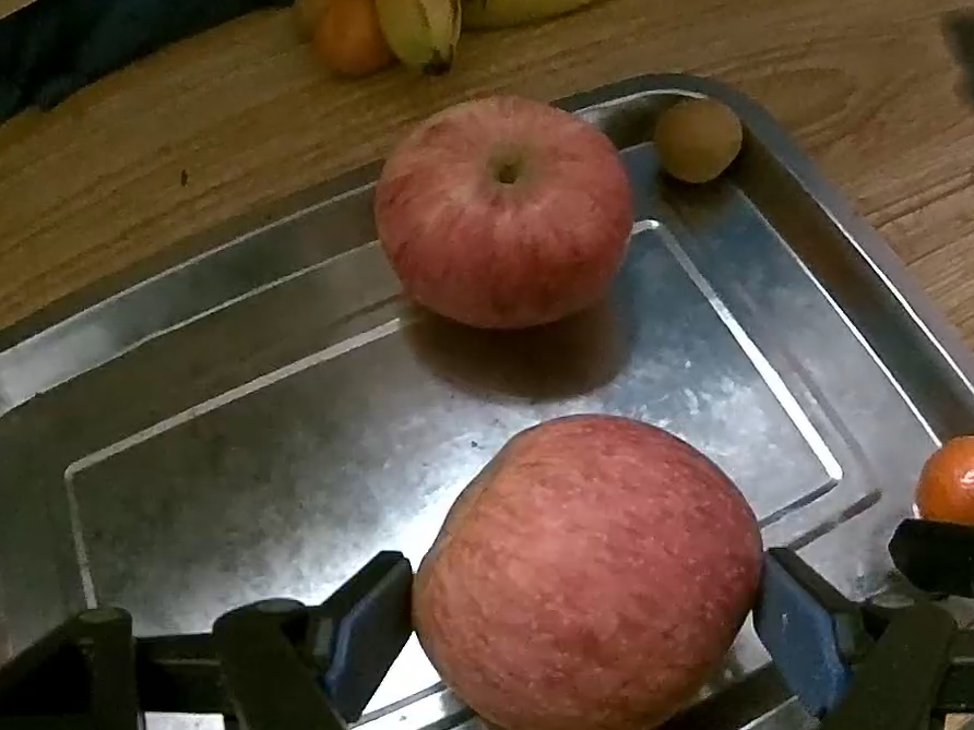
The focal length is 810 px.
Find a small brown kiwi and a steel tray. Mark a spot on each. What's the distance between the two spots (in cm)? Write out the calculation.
Small brown kiwi: pixel (697, 141), depth ≈ 25.1 cm
Steel tray: pixel (30, 401), depth ≈ 21.8 cm
Gap in the image plane ≈ 23.0 cm
Depth gap = 25.1 - 21.8 = 3.3 cm
Distance = √(gap in the image plane² + depth gap²) = √(23.0² + 3.3²) = 23.2 cm
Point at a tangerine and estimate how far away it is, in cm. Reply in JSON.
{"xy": [352, 34], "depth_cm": 27.6}
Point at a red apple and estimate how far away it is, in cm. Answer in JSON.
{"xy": [588, 578], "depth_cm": 12.5}
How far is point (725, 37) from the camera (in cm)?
30.9
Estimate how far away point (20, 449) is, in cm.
21.0
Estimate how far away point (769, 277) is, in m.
0.246
